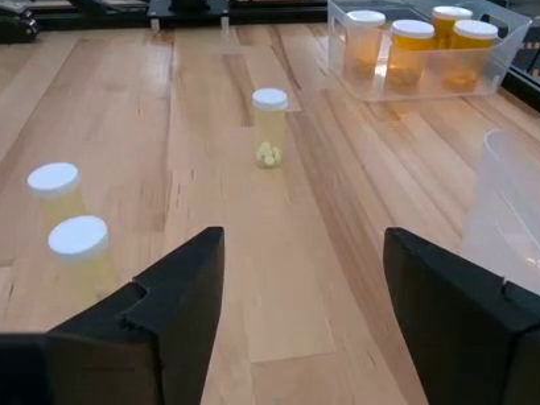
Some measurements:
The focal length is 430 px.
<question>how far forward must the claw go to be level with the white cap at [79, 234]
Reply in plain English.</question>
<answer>Counting only the direction the gripper points, the white cap at [79, 234] is ahead of the jaw tips by 8.5 cm.</answer>
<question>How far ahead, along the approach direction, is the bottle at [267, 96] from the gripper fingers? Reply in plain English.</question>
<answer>Projected onto the approach axis, the distance from the fingertips to the bottle at [267, 96] comes to 23.8 cm.</answer>
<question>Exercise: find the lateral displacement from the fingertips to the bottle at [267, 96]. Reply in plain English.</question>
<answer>The side-to-side move that centers the gripper on the bottle at [267, 96] is 1.4 cm to the left.</answer>
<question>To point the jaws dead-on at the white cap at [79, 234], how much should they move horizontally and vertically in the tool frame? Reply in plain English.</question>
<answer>Aligning the claw with the white cap at [79, 234] in the gripper's frame takes 10.3 cm to the left and 4.6 cm down.</answer>
